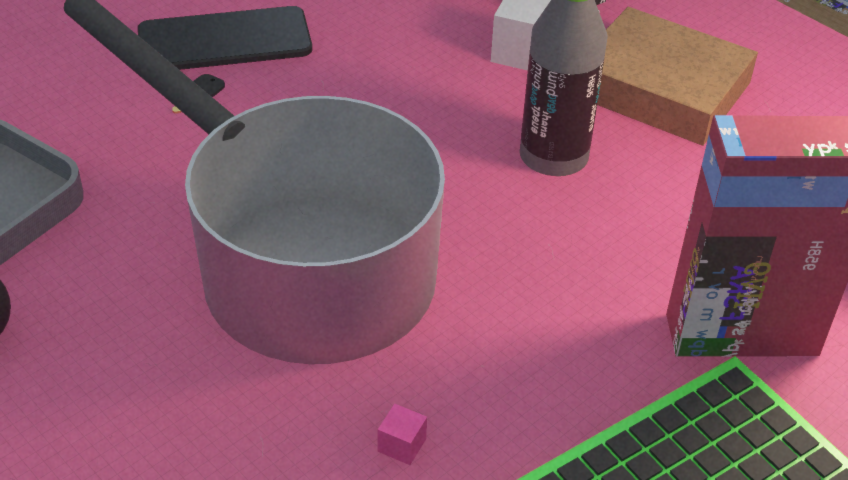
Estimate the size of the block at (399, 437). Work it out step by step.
Real size: about 3.2 cm
Endpoints: (392, 457), (411, 410)
Size in the image = sqrt((411 - 392)^2 + (457 - 410)^2) = 51 px
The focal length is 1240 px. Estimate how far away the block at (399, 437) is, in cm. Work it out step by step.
Depth = focal length * real size / size in the image = 1240 * 3.2 / 51 = 77.8 cm
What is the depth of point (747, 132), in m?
0.73
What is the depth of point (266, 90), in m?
1.03
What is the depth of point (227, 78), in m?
1.04
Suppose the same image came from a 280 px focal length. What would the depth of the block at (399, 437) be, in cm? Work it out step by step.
Depth = focal length * real size / size in the image = 280 * 3.2 / 51 = 17.6 cm
